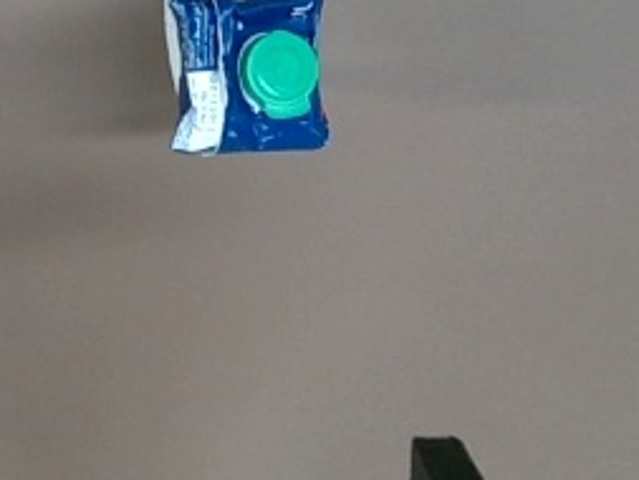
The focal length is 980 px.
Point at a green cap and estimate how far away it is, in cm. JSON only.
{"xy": [279, 69], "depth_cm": 39.6}
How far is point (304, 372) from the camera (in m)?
0.64
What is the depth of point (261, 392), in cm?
64.5
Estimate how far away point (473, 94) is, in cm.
59.9
